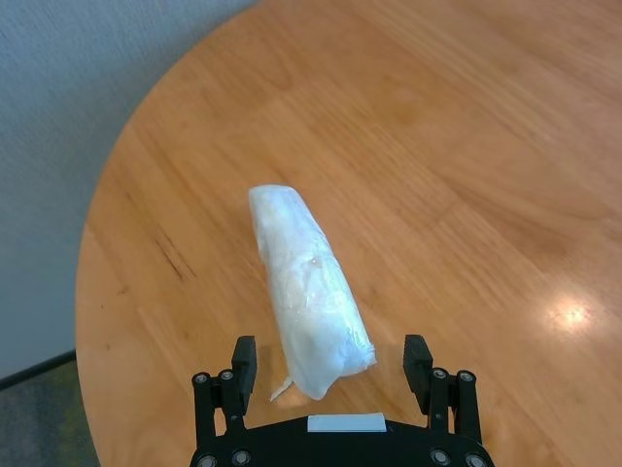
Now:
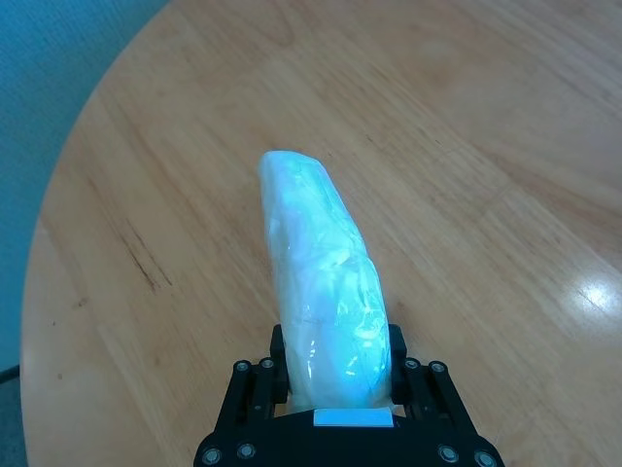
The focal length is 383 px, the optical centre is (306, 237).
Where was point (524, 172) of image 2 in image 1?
[469, 192]
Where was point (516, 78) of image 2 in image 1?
[465, 119]
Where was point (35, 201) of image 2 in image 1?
[52, 214]
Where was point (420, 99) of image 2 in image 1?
[391, 135]
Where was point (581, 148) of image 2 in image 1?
[512, 174]
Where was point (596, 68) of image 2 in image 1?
[524, 114]
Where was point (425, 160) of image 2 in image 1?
[394, 181]
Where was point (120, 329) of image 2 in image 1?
[155, 310]
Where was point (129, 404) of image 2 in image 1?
[164, 367]
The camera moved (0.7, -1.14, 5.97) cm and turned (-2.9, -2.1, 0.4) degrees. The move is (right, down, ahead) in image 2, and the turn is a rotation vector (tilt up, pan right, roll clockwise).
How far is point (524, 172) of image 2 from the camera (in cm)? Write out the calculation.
Same point in image 1: (469, 192)
Lens distortion: small
With the camera's turn undone = (469, 192) rotated by (2.9, 2.1, -0.4) degrees = (487, 170)
Shift in x = 487 - 524 = -37 px
Pixels from centre = 487 - 306 = 181 px
Depth = (focal length * move right - pixels from centre * move ahead) / shift = (383 * 0.7 - 181 * 5.97) / (-37) = (268.1 - 1080.57) / (-37) = -812.47 / (-37) = 22.0 cm
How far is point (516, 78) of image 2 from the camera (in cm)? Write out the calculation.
Same point in image 1: (465, 119)
Lens distortion: small
With the camera's turn undone = (465, 119) rotated by (2.9, 2.1, -0.4) degrees = (484, 94)
Shift in x = 484 - 516 = -32 px
Pixels from centre = 484 - 306 = 178 px
Depth = (focal length * move right - pixels from centre * move ahead) / shift = (383 * 0.7 - 178 * 5.97) / (-32) = (268.1 - 1062.66) / (-32) = -794.56 / (-32) = 24.8 cm
